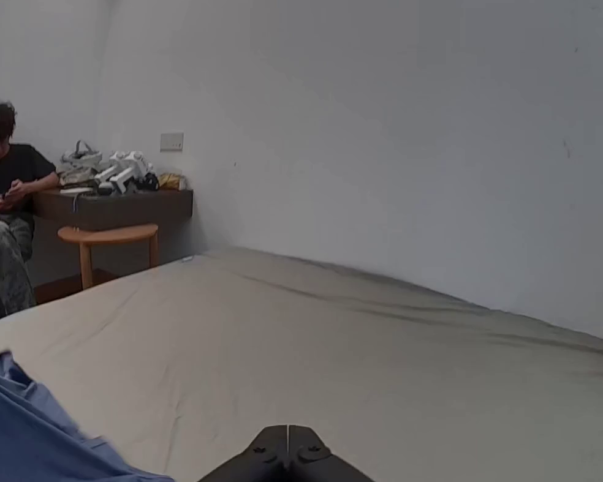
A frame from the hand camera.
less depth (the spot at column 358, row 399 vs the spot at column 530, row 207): spot at column 358, row 399
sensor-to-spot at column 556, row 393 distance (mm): 640
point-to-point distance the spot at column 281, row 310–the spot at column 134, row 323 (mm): 414
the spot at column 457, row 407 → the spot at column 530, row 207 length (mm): 825
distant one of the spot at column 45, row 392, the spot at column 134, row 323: spot at column 134, row 323
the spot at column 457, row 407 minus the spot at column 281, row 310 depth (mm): -386
